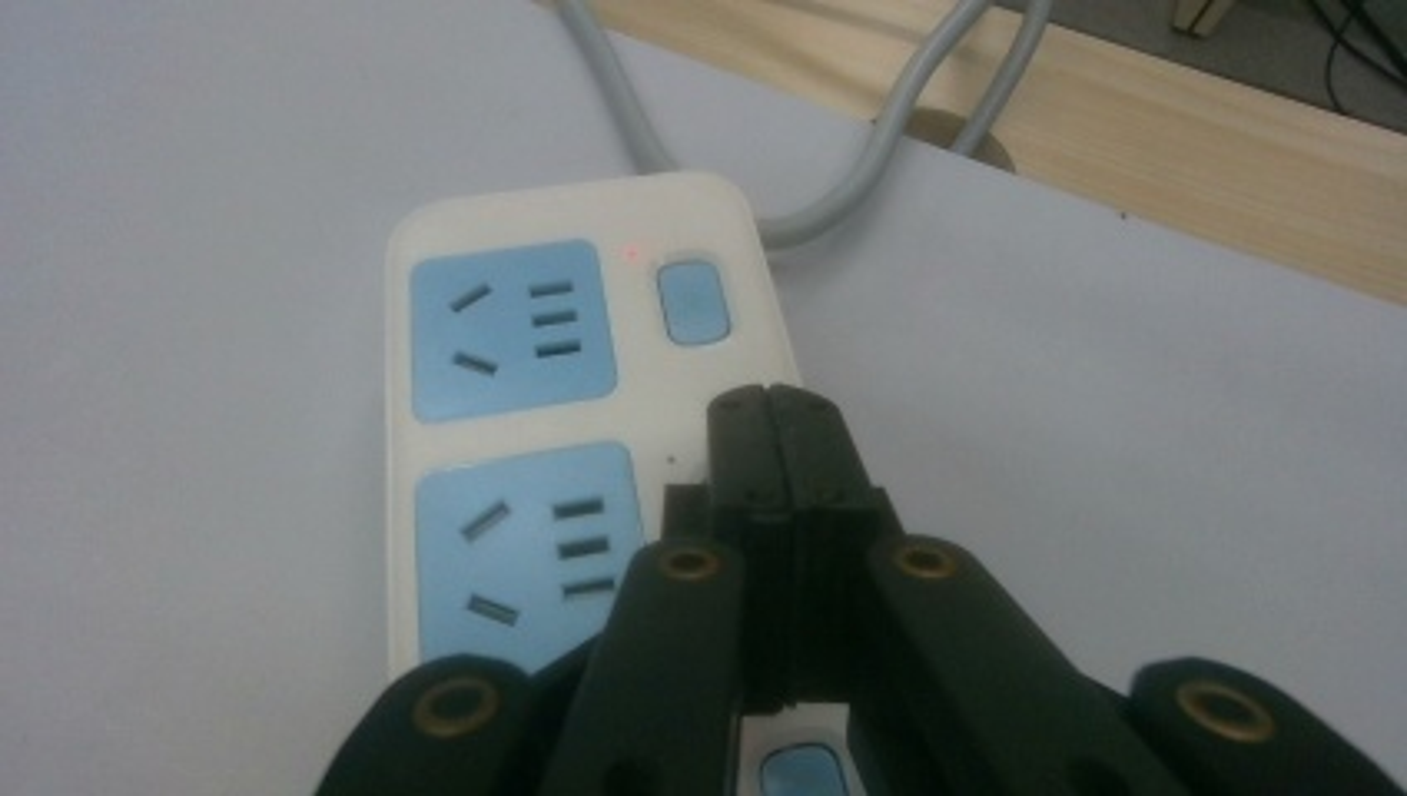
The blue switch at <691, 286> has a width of 1.1 cm.
